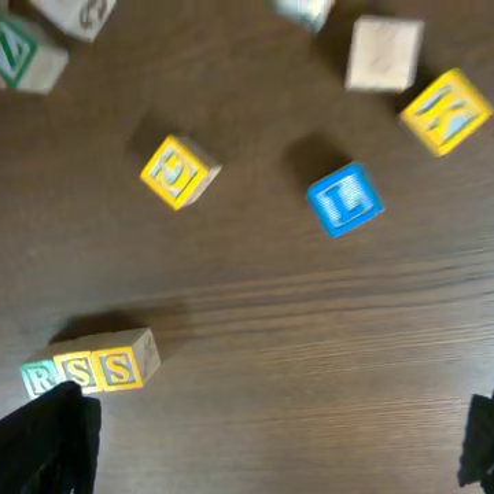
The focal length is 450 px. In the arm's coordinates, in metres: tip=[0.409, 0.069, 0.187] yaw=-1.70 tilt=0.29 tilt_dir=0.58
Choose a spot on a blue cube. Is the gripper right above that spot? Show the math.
Blue cube: pixel (343, 198)
Going straight down, the gripper lands at: (319, 239)
Error right in the image ≈ 0.014 m
Error up in the image ≈ 0.029 m
Image right, in the arm's axes = (cos(yaw), sin(yaw)) = (cos(-1.70), sin(-1.70)) = (-0.129, -0.992)
Image up, in the arm's axes = (-sin(yaw), cos(yaw)) = (0.992, -0.129)
Move = error right * image right + error up * image up = 0.014 * (-0.129, -0.992) + 0.029 * (0.992, -0.129) = (0.027, -0.018) m
Goal = tip + move = (0.409, 0.069) + (0.027, -0.018) = (0.436, 0.051) m
Length of the move = sqrt(0.027^2 + (-0.018)^2) = 0.032 m
Lined up (within 0.02 m)? 0.032 >= 0.02, so no
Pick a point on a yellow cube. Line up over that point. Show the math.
Yellow cube: pixel (450, 110)
Going straight down, the gripper lands at: (319, 239)
Error right in the image ≈ 0.064 m
Error up in the image ≈ 0.074 m
Image right, in the arm's axes = (cos(yaw), sin(yaw)) = (cos(-1.70), sin(-1.70)) = (-0.129, -0.992)
Image up, in the arm's axes = (-sin(yaw), cos(yaw)) = (0.992, -0.129)
Move = error right * image right + error up * image up = 0.064 * (-0.129, -0.992) + 0.074 * (0.992, -0.129) = (0.065, -0.073) m
Goal = tip + move = (0.409, 0.069) + (0.065, -0.073) = (0.474, -0.004) m
Length of the move = sqrt(0.065^2 + (-0.073)^2) = 0.098 m
Lined up already (within 0.02 m)? 0.098 >= 0.02, so no
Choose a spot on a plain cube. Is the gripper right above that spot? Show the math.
Plain cube: pixel (387, 39)
Going straight down, the gripper lands at: (319, 239)
Error right in the image ≈ 0.032 m
Error up in the image ≈ 0.108 m
Image right, in the arm's axes = (cos(yaw), sin(yaw)) = (cos(-1.70), sin(-1.70)) = (-0.129, -0.992)
Image up, in the arm's axes = (-sin(yaw), cos(yaw)) = (0.992, -0.129)
Move = error right * image right + error up * image up = 0.032 * (-0.129, -0.992) + 0.108 * (0.992, -0.129) = (0.103, -0.046) m
Goal = tip + move = (0.409, 0.069) + (0.103, -0.046) = (0.512, 0.023) m
Length of the move = sqrt(0.103^2 + (-0.046)^2) = 0.113 m
Lined up (within 0.02 m)? 0.113 >= 0.02, so no
